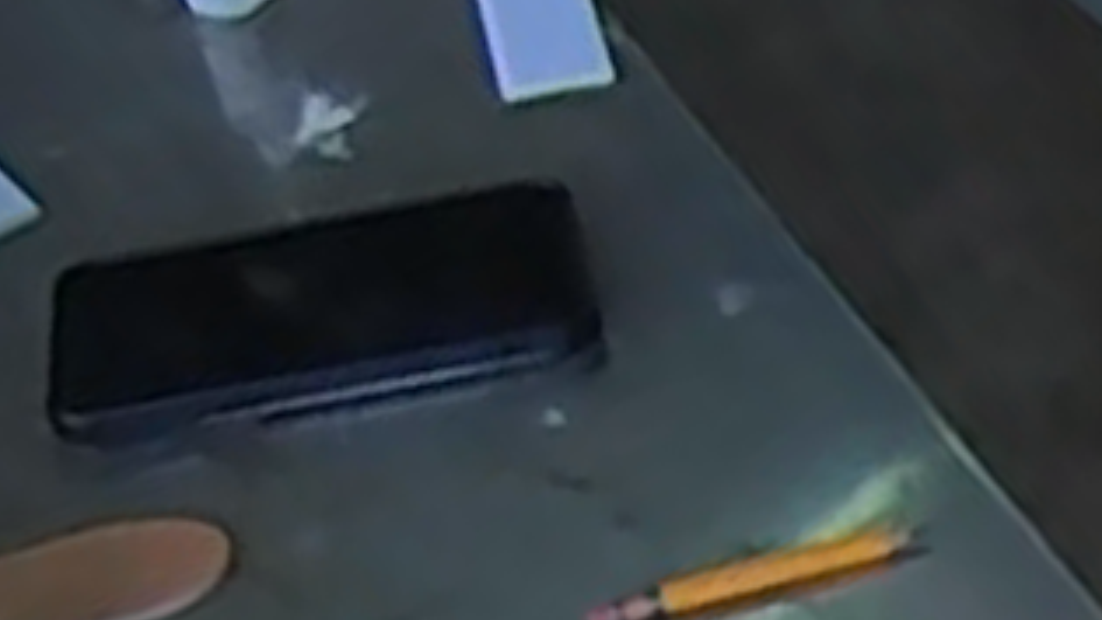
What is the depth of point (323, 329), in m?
0.77
